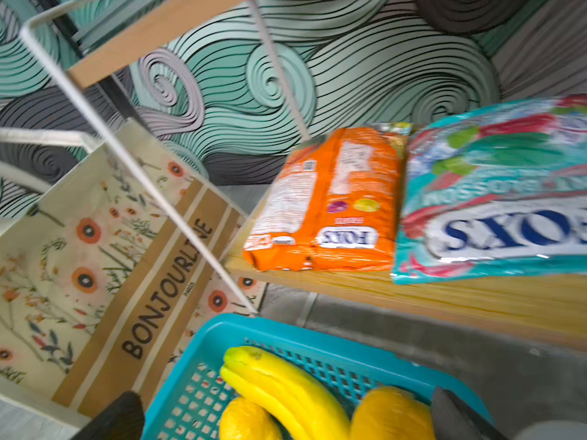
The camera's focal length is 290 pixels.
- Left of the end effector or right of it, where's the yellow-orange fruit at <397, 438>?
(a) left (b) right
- (b)
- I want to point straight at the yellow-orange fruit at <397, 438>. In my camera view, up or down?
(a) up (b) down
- (b)
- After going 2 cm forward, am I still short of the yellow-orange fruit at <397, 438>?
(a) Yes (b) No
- (a)
